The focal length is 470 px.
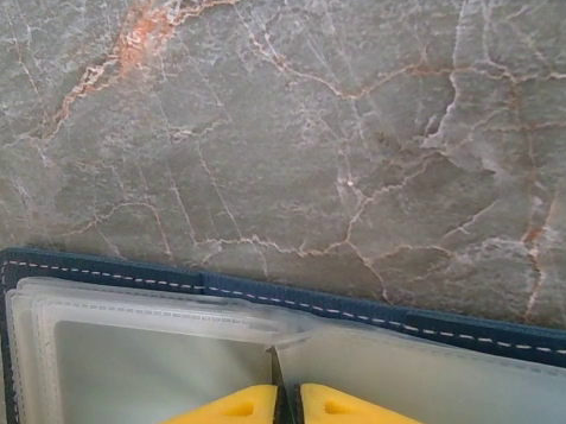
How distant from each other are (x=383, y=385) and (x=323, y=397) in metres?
0.013

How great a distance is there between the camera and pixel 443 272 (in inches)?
3.30

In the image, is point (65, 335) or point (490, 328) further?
point (65, 335)

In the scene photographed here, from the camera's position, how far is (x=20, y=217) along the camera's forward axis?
118 mm

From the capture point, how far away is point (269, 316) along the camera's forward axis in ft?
0.306

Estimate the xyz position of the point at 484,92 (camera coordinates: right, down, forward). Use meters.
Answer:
(0.033, -0.020, 0.077)

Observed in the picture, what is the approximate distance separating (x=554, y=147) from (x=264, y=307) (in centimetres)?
6.0

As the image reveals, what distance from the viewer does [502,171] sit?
0.078 meters

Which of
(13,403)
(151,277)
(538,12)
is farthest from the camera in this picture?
(13,403)

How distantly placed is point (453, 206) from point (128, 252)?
72mm

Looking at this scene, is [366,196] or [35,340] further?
[35,340]

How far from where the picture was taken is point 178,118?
0.320 ft

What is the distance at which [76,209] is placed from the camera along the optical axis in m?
0.111

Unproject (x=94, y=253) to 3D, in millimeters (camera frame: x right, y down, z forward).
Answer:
(-45, 10, 111)

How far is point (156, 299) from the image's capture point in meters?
0.103

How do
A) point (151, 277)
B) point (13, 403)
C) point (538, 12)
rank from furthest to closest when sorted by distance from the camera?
point (13, 403) > point (151, 277) > point (538, 12)

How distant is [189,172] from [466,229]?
0.185 ft

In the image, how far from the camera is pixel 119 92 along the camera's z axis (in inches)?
3.99

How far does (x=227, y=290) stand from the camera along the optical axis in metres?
0.099

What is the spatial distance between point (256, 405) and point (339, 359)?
19 millimetres

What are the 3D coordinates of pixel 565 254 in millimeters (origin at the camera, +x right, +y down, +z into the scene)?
(47, 7, 76)

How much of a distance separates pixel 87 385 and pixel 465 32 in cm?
11.0

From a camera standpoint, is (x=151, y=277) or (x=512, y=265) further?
(x=151, y=277)
